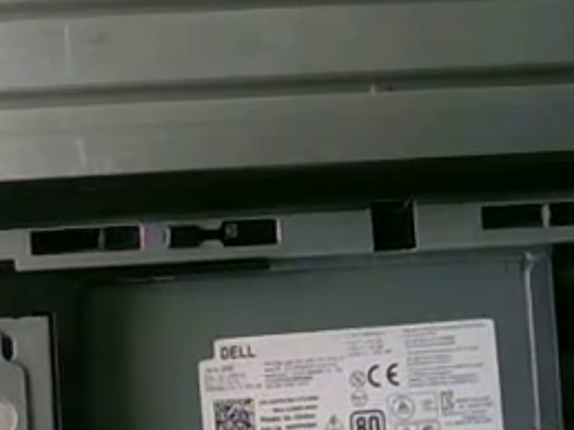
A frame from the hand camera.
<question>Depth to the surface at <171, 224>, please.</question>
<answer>about 213 millimetres</answer>
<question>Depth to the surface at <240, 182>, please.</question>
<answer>about 217 millimetres</answer>
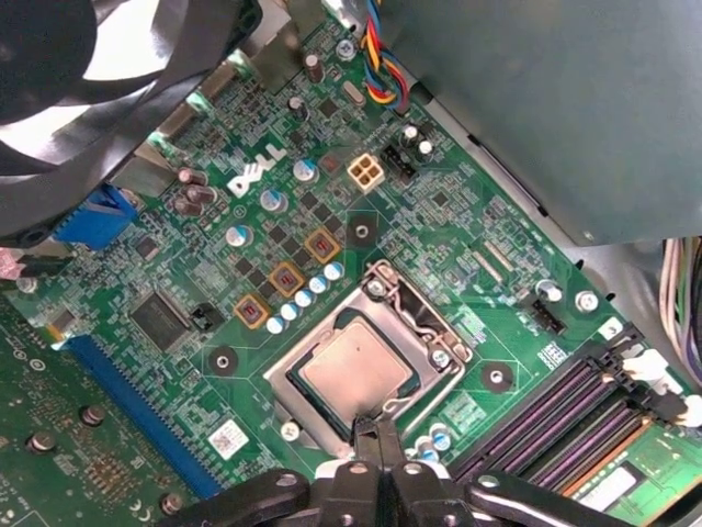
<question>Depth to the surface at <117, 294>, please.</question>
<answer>about 176 millimetres</answer>
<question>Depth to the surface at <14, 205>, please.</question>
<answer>about 110 millimetres</answer>
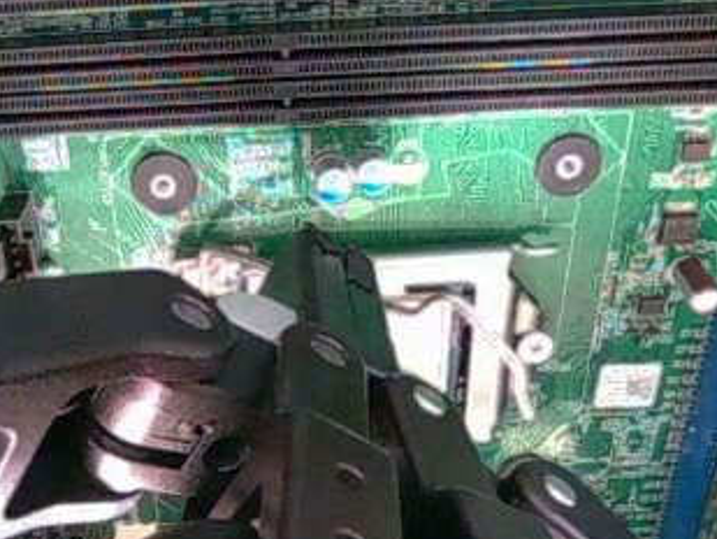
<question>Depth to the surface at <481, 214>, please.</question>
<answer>about 181 millimetres</answer>
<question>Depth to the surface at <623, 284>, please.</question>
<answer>about 192 millimetres</answer>
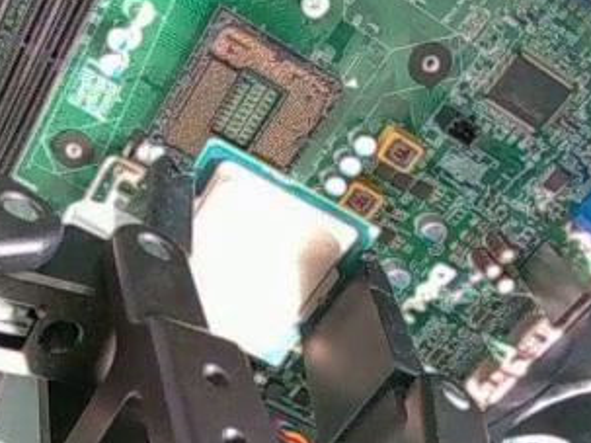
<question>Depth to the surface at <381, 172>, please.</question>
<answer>about 240 millimetres</answer>
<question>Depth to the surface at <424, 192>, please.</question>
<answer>about 246 millimetres</answer>
